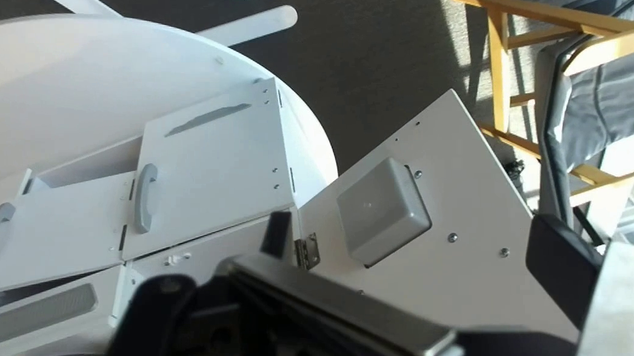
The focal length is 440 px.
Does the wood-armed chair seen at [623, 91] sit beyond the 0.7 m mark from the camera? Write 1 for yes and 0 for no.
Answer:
1
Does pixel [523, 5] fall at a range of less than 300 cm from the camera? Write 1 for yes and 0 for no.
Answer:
1
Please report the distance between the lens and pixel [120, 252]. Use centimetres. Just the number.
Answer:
63.2
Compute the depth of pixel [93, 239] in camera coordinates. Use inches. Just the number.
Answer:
25.9
